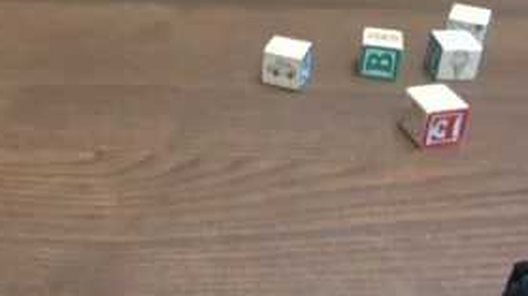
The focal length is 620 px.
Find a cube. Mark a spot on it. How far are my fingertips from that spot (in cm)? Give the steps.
Where the fingertips would meet: at (166, 294), depth ≈ 9.5 cm
Cube: at (436, 112), depth ≈ 39.5 cm
Forward = object depth - fingertip depth = 39.5 - 9.5 = 30.0 cm
Right of the fingertips ≈ 17.1 cm
Down from the fingertips ≈ -1.2 cm
Distance = √(forward² + right² + down²) = √(30.0² + 17.1² + (-1.2)²) = 34.6 cm
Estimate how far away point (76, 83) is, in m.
0.487
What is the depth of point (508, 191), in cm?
36.8
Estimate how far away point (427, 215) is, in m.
0.351
